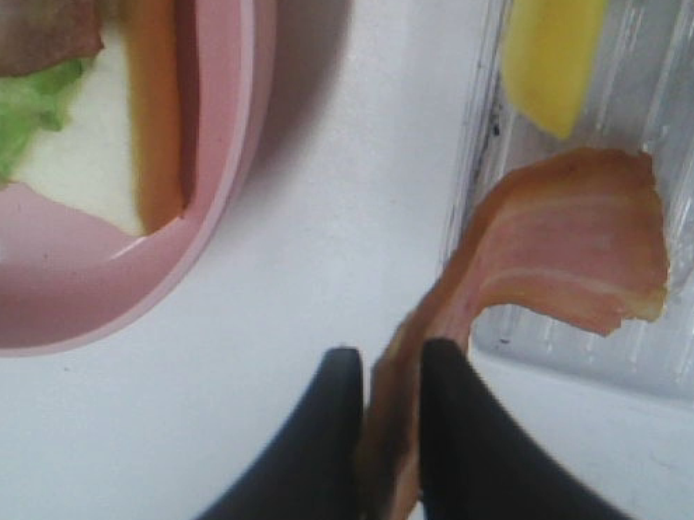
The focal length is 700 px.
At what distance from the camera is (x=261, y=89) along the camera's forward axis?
0.519 feet

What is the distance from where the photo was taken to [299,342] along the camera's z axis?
0.222 metres

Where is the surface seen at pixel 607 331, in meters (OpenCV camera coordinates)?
(0.066, 0.018, 0.178)

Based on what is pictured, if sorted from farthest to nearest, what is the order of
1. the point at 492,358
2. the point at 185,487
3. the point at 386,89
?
the point at 185,487 > the point at 492,358 > the point at 386,89

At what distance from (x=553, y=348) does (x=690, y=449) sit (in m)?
0.048

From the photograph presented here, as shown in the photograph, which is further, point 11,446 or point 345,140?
point 11,446

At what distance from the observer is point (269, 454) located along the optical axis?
87 mm

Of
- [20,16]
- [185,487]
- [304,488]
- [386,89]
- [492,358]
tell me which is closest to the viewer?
[304,488]

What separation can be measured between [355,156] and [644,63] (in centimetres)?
7.5

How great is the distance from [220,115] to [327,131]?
0.029 metres

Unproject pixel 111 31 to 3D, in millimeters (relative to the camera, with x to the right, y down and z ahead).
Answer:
(-53, -52, 158)

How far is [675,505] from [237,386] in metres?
0.139

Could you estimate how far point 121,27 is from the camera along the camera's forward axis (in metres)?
0.159

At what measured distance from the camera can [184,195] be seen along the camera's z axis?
190 mm

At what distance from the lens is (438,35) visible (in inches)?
6.64

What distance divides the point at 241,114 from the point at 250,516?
100 millimetres

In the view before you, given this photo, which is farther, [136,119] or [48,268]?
[48,268]

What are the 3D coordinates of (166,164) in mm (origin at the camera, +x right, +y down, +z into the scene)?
(-47, -25, 183)

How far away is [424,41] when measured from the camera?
0.558ft

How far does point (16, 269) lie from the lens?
0.737ft

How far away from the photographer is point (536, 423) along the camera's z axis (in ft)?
0.691

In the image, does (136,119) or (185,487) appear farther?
(185,487)
